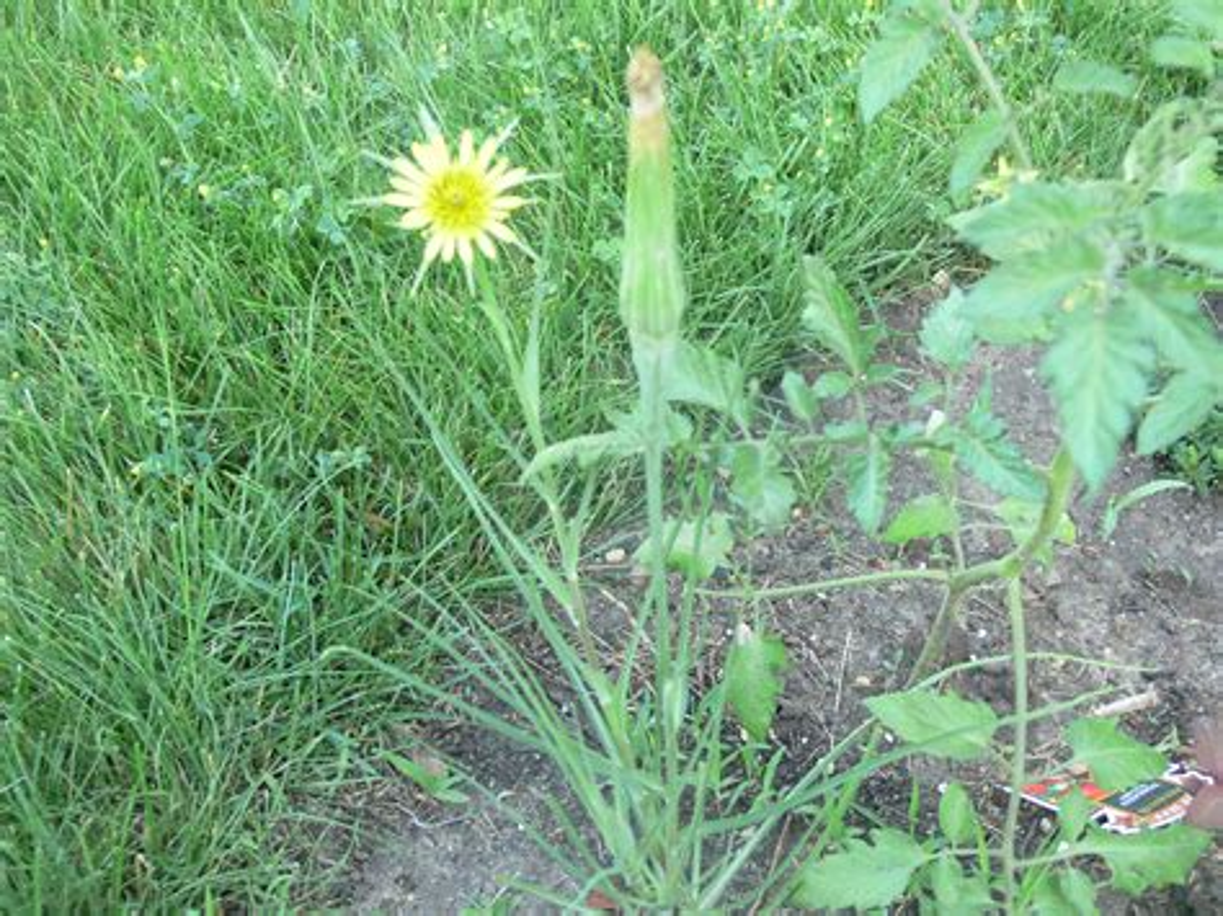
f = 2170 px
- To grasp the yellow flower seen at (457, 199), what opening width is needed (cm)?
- 5.2 centimetres
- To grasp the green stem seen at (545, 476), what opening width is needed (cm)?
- 0.6 centimetres
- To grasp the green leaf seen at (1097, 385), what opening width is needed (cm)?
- 2.8 centimetres
